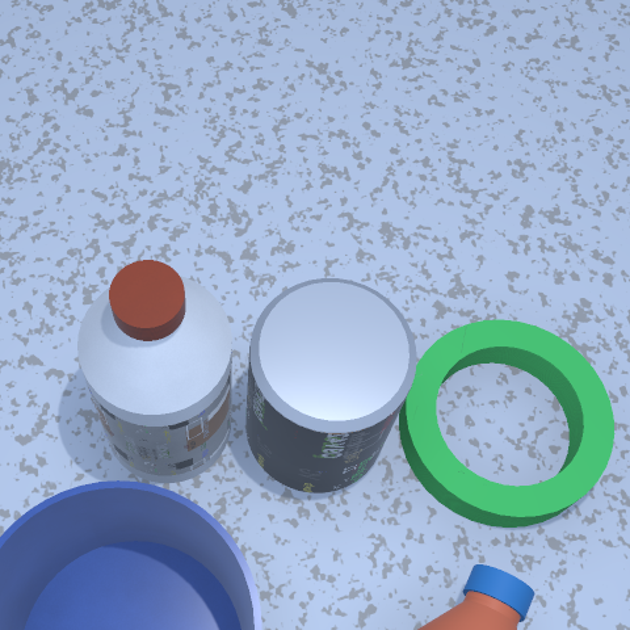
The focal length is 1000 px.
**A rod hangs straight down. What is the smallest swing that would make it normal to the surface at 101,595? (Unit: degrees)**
0

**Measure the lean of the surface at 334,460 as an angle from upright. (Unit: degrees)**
0

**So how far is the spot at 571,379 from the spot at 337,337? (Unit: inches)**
6.2

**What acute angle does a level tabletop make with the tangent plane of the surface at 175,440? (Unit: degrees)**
90

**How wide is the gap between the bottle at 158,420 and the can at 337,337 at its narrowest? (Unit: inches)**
0.3

